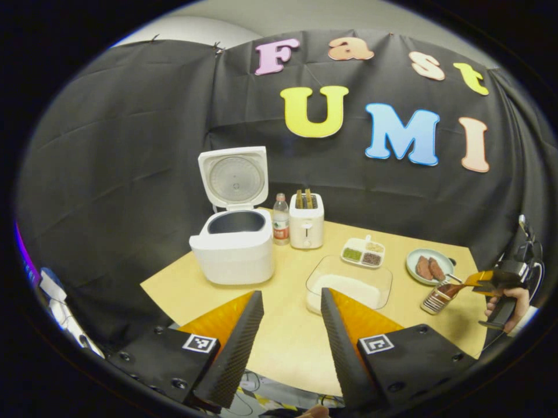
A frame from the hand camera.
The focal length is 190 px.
Which is further into the scene, pixel column 284, row 187 or the rice cooker at column 234, row 249? Reply in plain English. Answer: Ranking pixel column 284, row 187 and the rice cooker at column 234, row 249 by depth, the farther comes out as pixel column 284, row 187.
Which is further into the scene, pixel column 225, row 137 or pixel column 179, row 116? Reply in plain English. Answer: Ranking pixel column 225, row 137 and pixel column 179, row 116 by depth, the farther comes out as pixel column 225, row 137.
Which is further into the scene, pixel column 231, row 124 or pixel column 365, row 192? Reply in plain English. Answer: Ranking pixel column 231, row 124 and pixel column 365, row 192 by depth, the farther comes out as pixel column 231, row 124.
For this image, determine the depth of pixel column 403, row 240. Reply in plain English. Answer: Seen from the camera, pixel column 403, row 240 lies at a depth of 736 mm.
In this picture, how far from the camera is pixel column 387, row 246? Reply in plain English. Answer: The camera's distance to pixel column 387, row 246 comes out to 704 mm.
Pixel column 284, row 187 is how far from the rice cooker at column 234, row 249? Reply in plain English. Answer: The distance separating the rice cooker at column 234, row 249 and pixel column 284, row 187 is roughly 675 mm.
Give the 3D distance separating pixel column 231, row 124 and pixel column 179, row 116. Reply in plain English. Answer: The straight-line distance between pixel column 231, row 124 and pixel column 179, row 116 is 359 mm.
